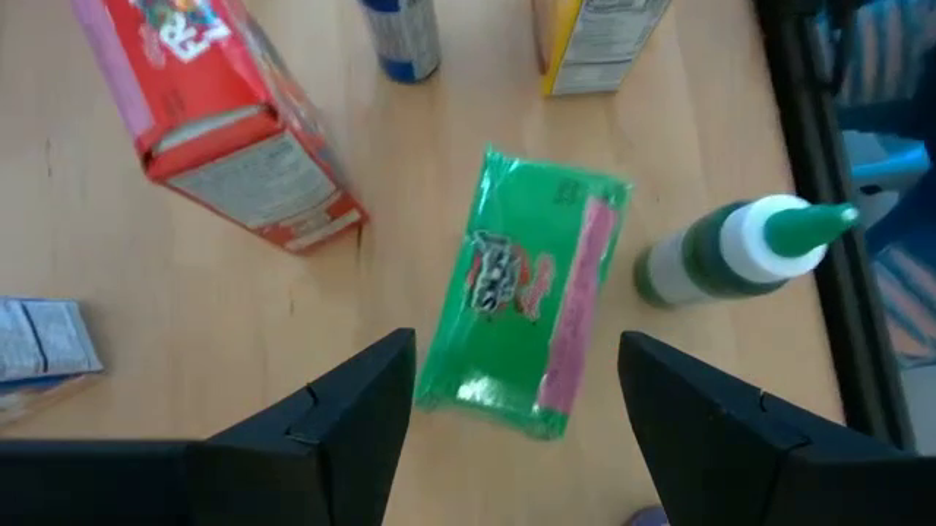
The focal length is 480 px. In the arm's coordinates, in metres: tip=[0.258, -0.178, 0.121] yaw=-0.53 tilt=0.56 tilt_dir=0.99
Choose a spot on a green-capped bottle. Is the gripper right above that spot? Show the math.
Green-capped bottle: pixel (739, 253)
Spot straight below the gripper: (514, 350)
Error right in the image ≈ 0.078 m
Error up in the image ≈ 0.032 m
Image right, in the arm's axes = (cos(yaw), sin(yaw)) = (cos(-0.53), sin(-0.53)) = (0.863, -0.506)
Image up, in the arm's axes = (-sin(yaw), cos(yaw)) = (0.506, 0.863)
Move = error right * image right + error up * image up = 0.078 * (0.863, -0.506) + 0.032 * (0.506, 0.863) = (0.084, -0.012) m
Target = tip + move = (0.258, -0.178) + (0.084, -0.012) = (0.342, -0.190) m
Length of the move = sqrt(0.084^2 + (-0.012)^2) = 0.085 m
Lined up (within 0.02 m)? 0.085 >= 0.02, so no
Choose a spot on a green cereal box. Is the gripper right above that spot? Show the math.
Green cereal box: pixel (530, 297)
Spot straight below the gripper: (514, 350)
Error right in the image ≈ 0.004 m
Error up in the image ≈ 0.013 m
Image right, in the arm's axes = (cos(yaw), sin(yaw)) = (cos(-0.53), sin(-0.53)) = (0.863, -0.506)
Image up, in the arm's axes = (-sin(yaw), cos(yaw)) = (0.506, 0.863)
Move = error right * image right + error up * image up = 0.004 * (0.863, -0.506) + 0.013 * (0.506, 0.863) = (0.010, 0.009) m
Target = tip + move = (0.258, -0.178) + (0.010, 0.009) = (0.268, -0.169) m
Length of the move = sqrt(0.010^2 + 0.009^2) = 0.013 m
Lined up (within 0.02 m)? 0.013 < 0.02, so yes
